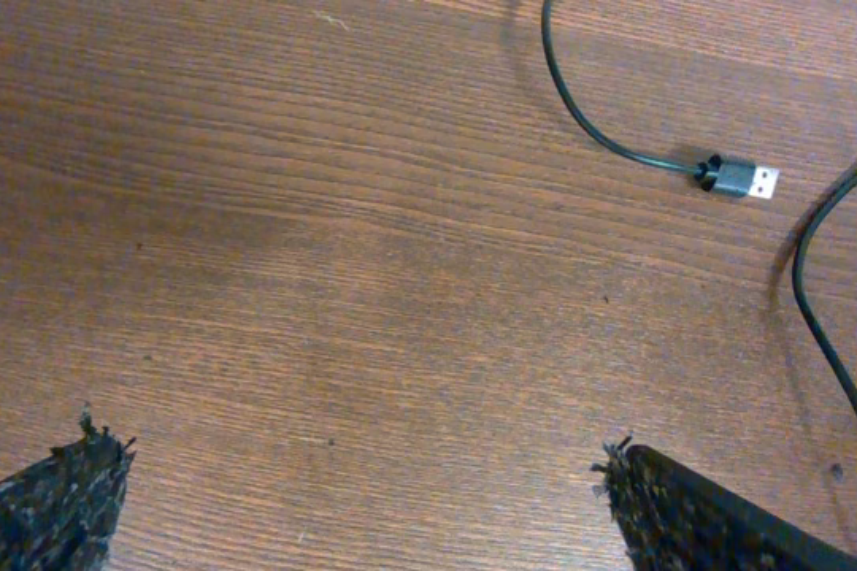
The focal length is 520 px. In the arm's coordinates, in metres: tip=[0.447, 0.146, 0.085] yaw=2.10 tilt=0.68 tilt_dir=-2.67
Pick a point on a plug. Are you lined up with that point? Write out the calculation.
Plug: pixel (730, 176)
Spot straight below the gripper: (364, 436)
Error right in the image ≈ 0.148 m
Error up in the image ≈ 0.102 m
Image right, in the arm's axes = (cos(yaw), sin(yaw)) = (cos(2.10), sin(2.10)) = (-0.505, 0.863)
Image up, in the arm's axes = (-sin(yaw), cos(yaw)) = (-0.863, -0.505)
Move = error right × image right + error up × image up = 0.148 × (-0.505, 0.863) + 0.102 × (-0.863, -0.505) = (-0.163, 0.076) m
Target = tip + move = (0.447, 0.146) + (-0.163, 0.076) = (0.284, 0.222) m
Distance to move = √((-0.163)² + 0.076²) = 0.180 m
Lined up (within 0.02 m)? 0.180 ≥ 0.02, so no
